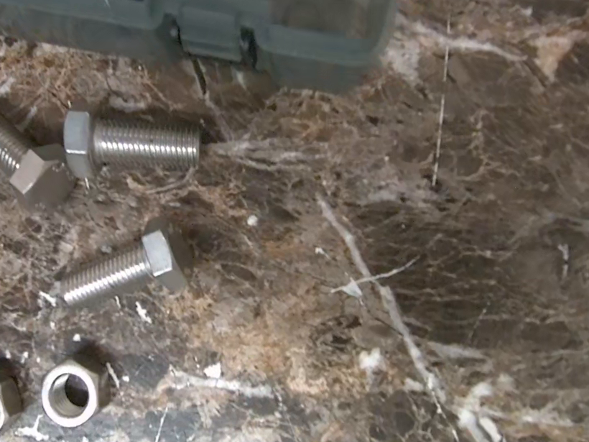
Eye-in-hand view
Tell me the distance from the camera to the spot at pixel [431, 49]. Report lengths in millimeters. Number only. 201
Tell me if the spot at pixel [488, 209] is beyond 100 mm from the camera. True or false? true
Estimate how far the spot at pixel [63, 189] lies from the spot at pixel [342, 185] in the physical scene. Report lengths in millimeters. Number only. 111
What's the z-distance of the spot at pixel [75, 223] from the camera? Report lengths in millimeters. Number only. 192
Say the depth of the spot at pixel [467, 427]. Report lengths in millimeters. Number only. 189
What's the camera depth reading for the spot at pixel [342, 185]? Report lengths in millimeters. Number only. 196
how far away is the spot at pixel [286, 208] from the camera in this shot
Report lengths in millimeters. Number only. 194
